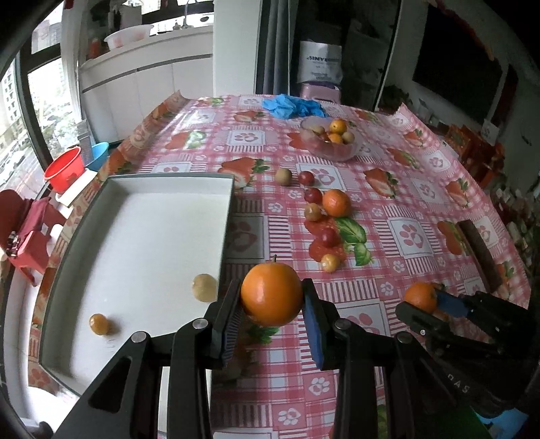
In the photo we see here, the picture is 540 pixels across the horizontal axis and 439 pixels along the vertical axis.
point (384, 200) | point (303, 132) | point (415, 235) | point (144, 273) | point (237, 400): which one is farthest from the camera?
point (303, 132)

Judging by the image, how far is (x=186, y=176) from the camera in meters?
0.259

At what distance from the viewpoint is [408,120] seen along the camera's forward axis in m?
0.532

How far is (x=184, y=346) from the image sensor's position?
62mm

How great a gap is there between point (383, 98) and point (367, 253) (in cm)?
214.2

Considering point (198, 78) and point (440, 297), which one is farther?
point (198, 78)

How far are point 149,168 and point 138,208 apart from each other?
4.20 inches

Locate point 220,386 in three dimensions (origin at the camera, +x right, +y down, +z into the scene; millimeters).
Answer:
(-46, 139, 144)

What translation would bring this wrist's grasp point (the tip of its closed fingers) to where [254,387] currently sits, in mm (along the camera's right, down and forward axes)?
(-16, 105, 17)

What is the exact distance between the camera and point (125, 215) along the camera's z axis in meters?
0.245

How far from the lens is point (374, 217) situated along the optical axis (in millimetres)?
285

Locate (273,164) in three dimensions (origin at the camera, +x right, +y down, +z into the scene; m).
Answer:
(0.002, -0.111, 0.339)

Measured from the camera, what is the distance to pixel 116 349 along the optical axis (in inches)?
5.53

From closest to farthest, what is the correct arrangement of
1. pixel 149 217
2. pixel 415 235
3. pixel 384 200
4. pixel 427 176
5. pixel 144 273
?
pixel 144 273, pixel 149 217, pixel 415 235, pixel 384 200, pixel 427 176

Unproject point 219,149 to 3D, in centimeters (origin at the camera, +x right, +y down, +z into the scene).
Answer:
(-10.0, -15.4, 36.1)

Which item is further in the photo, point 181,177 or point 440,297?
point 181,177

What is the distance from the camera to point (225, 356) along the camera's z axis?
6.8cm

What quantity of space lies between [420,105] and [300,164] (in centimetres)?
241.6

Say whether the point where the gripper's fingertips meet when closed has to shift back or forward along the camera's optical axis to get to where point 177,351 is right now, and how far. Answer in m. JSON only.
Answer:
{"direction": "back", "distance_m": 0.071}

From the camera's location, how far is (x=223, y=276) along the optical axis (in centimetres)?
20.5

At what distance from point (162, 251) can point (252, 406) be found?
0.191m

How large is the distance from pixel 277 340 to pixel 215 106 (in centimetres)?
59.1

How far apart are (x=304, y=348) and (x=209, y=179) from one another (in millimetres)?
232

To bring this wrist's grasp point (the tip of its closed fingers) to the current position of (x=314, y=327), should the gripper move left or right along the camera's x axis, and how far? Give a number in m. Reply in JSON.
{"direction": "right", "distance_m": 0.018}

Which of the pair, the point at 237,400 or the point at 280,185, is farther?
the point at 280,185

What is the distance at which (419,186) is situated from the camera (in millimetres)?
355

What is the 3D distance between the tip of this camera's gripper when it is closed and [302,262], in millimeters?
106
